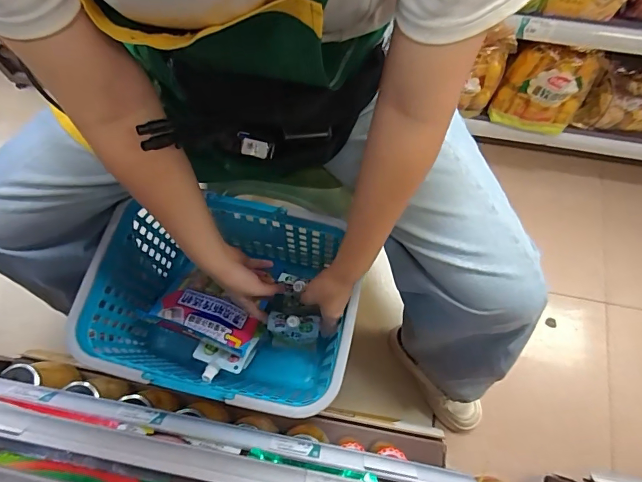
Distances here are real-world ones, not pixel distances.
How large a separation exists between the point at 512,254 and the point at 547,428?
726mm

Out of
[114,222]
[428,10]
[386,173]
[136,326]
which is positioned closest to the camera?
[428,10]

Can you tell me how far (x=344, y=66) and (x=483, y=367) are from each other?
491 millimetres

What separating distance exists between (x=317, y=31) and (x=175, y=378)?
0.480m

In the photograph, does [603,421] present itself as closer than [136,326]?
No

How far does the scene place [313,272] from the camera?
2.617 feet

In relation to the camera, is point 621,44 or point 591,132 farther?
point 591,132

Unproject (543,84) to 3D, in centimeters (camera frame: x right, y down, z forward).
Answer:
(47.6, -33.5, 89.2)

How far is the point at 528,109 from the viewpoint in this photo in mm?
969

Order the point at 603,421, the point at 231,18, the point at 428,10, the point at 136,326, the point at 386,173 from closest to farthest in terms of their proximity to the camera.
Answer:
the point at 428,10 → the point at 231,18 → the point at 386,173 → the point at 136,326 → the point at 603,421

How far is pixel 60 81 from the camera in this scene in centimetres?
33.3

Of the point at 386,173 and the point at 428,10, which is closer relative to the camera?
the point at 428,10

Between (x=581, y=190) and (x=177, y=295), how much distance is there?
107.8 centimetres

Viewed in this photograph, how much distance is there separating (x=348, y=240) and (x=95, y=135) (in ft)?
0.902

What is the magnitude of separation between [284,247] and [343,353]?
0.819ft

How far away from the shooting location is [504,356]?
604 millimetres

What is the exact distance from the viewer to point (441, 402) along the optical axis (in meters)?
0.882

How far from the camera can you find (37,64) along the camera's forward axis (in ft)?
1.053

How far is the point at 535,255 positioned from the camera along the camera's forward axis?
0.516 metres

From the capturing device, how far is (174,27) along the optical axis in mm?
332

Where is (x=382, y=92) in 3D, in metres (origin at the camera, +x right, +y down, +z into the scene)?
(0.057, -0.136, 0.383)

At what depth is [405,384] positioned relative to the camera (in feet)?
3.175

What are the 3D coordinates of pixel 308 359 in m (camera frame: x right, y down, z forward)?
(-0.023, 0.213, 0.752)
